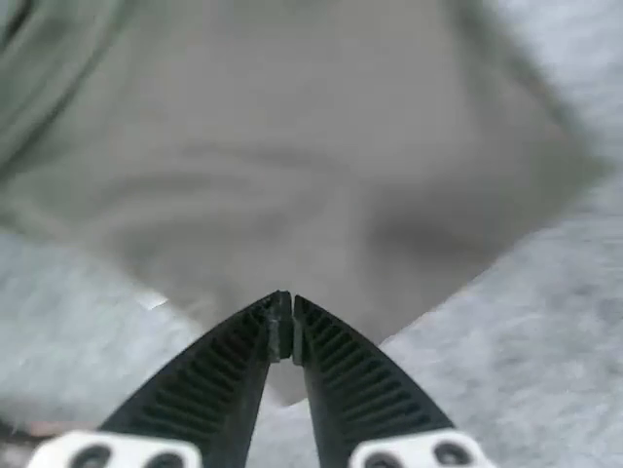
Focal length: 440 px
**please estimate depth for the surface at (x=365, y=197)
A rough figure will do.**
Its depth is about 0.17 meters.

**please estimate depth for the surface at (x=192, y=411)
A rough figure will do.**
Its depth is about 0.08 meters.

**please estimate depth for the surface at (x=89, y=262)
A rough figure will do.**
Its depth is about 0.19 meters.

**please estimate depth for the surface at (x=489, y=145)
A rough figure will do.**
Its depth is about 0.16 meters.

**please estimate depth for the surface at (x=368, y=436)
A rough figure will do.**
Its depth is about 0.08 meters.

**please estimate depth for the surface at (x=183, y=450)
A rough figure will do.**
Its depth is about 0.07 meters.

